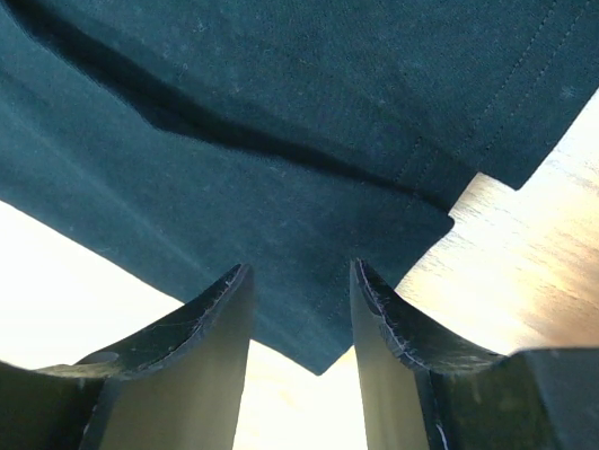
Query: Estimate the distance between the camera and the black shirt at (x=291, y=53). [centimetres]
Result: 13.4
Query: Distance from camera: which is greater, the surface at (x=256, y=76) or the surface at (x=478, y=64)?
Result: surface at (x=256, y=76)
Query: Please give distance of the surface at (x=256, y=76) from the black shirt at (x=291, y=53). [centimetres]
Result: 1.5
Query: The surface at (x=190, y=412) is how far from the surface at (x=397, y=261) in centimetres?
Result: 11.3
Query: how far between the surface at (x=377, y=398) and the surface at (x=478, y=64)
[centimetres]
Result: 8.9
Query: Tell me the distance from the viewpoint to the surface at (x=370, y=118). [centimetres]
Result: 14.0
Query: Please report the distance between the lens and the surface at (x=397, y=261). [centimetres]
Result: 17.3
